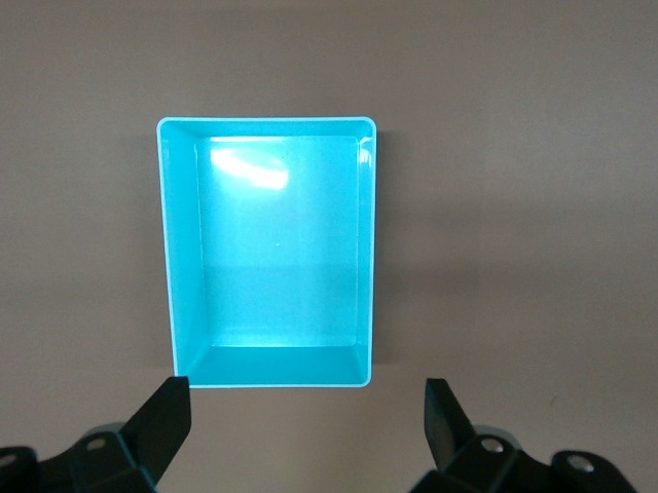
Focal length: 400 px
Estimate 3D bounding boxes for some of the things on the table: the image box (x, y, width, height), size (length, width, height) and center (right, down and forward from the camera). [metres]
- blue plastic tray: [157, 117, 219, 270]; [0.326, 0.248, 0.090]; [-0.070, 0.008, 0.519] m

